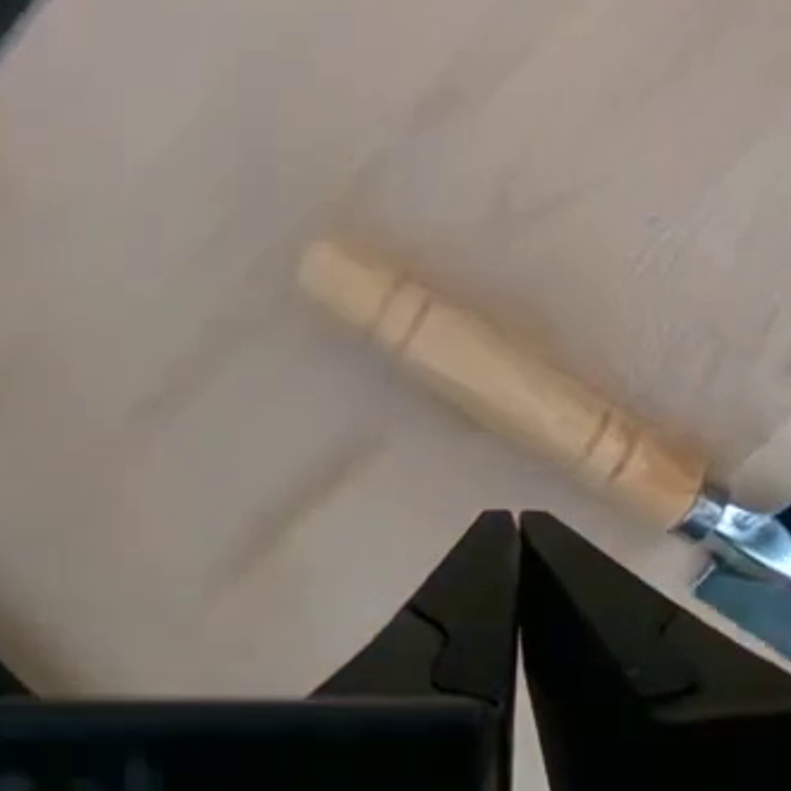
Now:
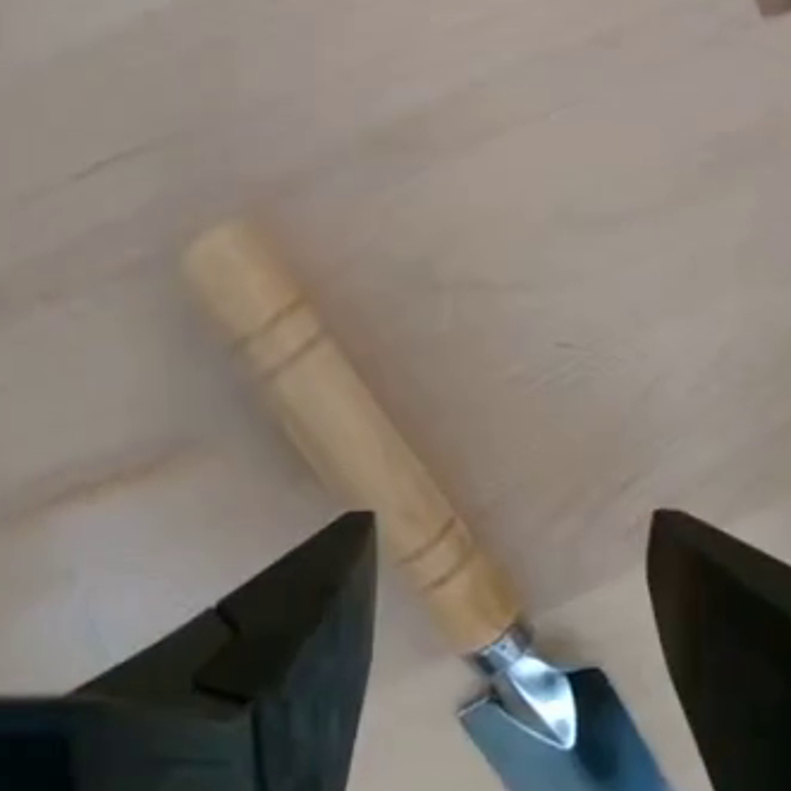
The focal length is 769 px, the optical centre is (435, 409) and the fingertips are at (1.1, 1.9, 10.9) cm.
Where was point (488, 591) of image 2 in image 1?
[667, 462]
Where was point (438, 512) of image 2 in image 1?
[593, 409]
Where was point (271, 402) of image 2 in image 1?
[411, 369]
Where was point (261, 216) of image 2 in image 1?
[347, 221]
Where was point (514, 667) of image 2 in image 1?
[723, 526]
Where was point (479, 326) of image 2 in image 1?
[568, 233]
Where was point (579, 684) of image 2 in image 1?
out of view
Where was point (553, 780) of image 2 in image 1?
out of view
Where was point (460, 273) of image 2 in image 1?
[533, 194]
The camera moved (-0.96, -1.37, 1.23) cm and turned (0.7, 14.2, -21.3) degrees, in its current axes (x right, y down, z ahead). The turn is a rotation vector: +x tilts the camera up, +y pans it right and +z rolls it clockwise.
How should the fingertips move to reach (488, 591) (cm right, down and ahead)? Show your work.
Match in image 1: (667, 462)
Lens distortion: small
Corrected for the turn = (667, 462) rotated by (-0.7, -14.2, 21.3) degrees = (439, 513)
Shift in y = 513 − 591 = -78 px
Pixels from centre = 513 − 409 = 104 px
Depth = (focal length × move down − pixels from centre × move ahead) ÷ shift = (769 × (-1.37) − 104 × 1.23) ÷ (-78) = (-1053.53 − 127.92) ÷ (-78) = -1181.45 ÷ (-78) = 15.1 cm
Right of the camera = (x − centre x) × depth ÷ focal length = (488 − 435) × 15.1 ÷ 769 = 1.0 cm
Down from the camera = (y − centre y) × depth ÷ focal length = (591 − 409) × 15.1 ÷ 769 = 3.6 cm
From the fingertips = (right, down, depth) − fingertips = (1.0, 3.6, 15.1) − (1.1, 1.9, 10.9) = (-0.1, 1.7, 4.2) cm
Would closing now pinch that exact spot? no
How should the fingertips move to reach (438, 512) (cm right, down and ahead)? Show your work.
Match in image 1: (593, 409)
Lens distortion: small
Corrected for the turn = (593, 409) rotated by (-0.7, -14.2, 21.3) degrees = (392, 440)
Shift in y = 440 − 512 = -72 px
Pixels from centre = 440 − 409 = 31 px
Depth = (focal length × move down − pixels from centre × move ahead) ÷ shift = (769 × (-1.37) − 31 × 1.23) ÷ (-72) = (-1053.53 − 38.13) ÷ (-72) = -1091.66 ÷ (-72) = 15.2 cm
Right of the camera = (x − centre x) × depth ÷ focal length = (438 − 435) × 15.2 ÷ 769 = 0.1 cm
Down from the camera = (y − centre y) × depth ÷ focal length = (512 − 409) × 15.2 ÷ 769 = 2.0 cm
From the fingertips = (right, down, depth) − fingertips = (0.1, 2.0, 15.2) − (1.1, 1.9, 10.9) = (-1.0, 0.1, 4.3) cm
Would closing now pinch that exact spot? no
